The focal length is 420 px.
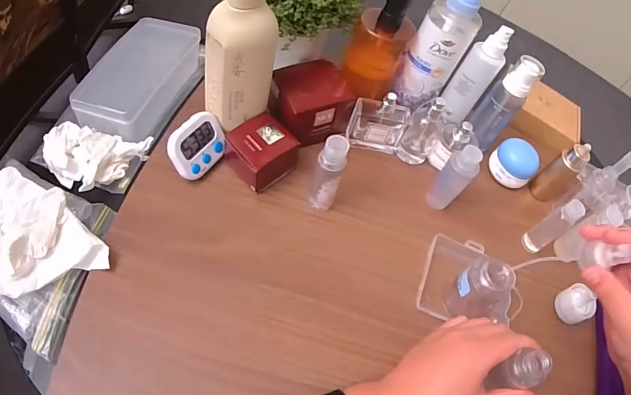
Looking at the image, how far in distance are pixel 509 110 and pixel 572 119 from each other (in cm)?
21.6

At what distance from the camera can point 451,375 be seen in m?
0.30

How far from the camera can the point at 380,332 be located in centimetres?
40.2

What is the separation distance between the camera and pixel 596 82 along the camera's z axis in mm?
2000

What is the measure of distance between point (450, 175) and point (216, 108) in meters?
0.28

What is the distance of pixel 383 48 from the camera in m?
0.47

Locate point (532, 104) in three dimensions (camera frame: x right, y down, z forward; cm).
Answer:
(34.1, -16.6, 60.8)

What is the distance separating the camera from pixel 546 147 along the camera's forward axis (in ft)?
2.06

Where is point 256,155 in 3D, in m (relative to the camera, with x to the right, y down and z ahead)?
(-0.064, -0.045, 0.442)

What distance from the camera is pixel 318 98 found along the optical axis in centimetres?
54.6

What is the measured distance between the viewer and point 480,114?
0.54 meters

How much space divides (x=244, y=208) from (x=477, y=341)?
28.3cm

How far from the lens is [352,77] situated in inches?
20.23

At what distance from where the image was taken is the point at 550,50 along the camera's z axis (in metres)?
2.13

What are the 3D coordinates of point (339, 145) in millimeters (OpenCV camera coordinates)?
(22, -49, 400)
